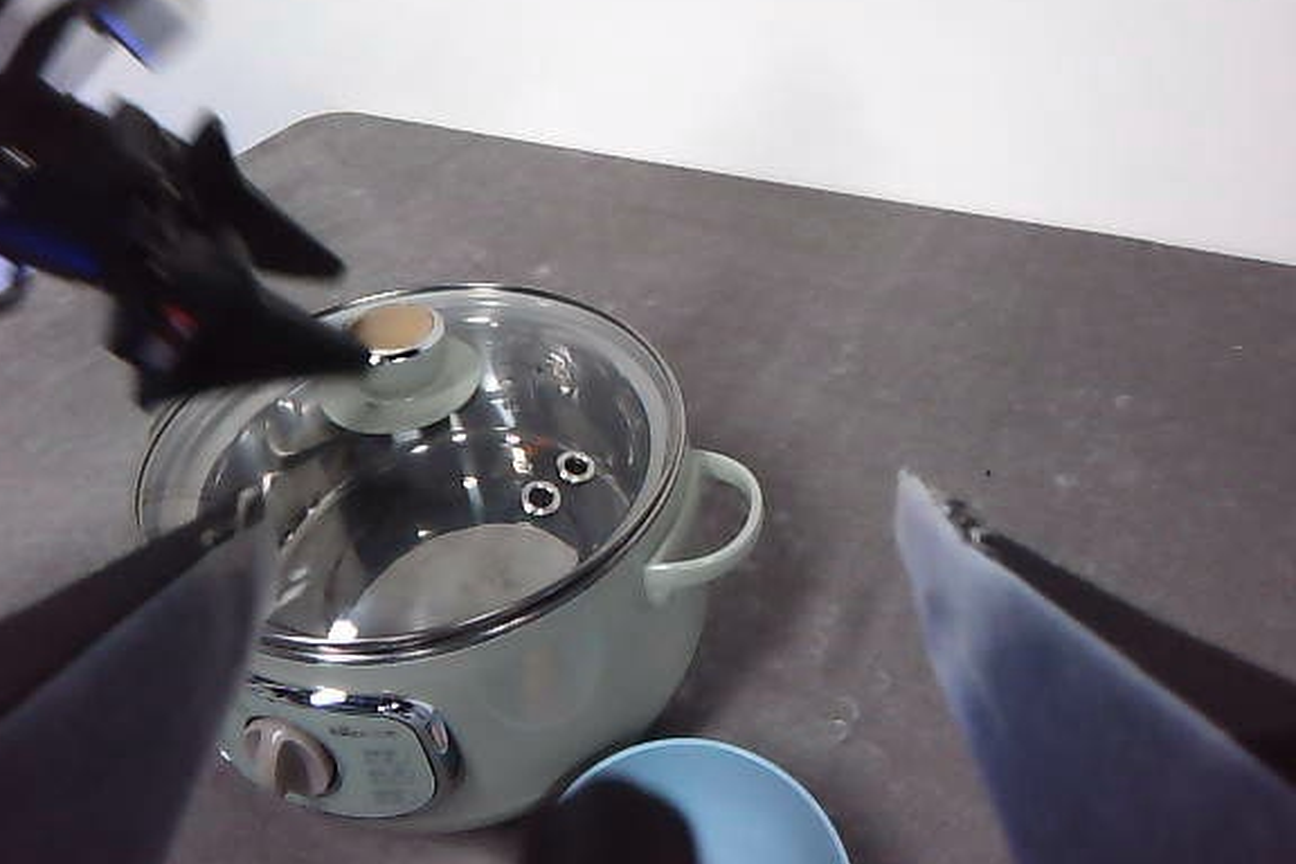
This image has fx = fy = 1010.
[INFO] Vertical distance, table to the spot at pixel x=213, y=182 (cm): 26
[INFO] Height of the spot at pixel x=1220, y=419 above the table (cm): 0
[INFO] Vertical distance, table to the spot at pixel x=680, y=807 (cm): 3
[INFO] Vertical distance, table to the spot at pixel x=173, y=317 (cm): 24
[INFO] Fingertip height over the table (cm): 33
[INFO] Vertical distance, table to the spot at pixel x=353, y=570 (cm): 4
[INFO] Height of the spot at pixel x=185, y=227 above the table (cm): 26
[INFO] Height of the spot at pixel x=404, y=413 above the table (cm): 16
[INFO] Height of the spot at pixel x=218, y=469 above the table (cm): 12
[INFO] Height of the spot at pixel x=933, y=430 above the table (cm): 0
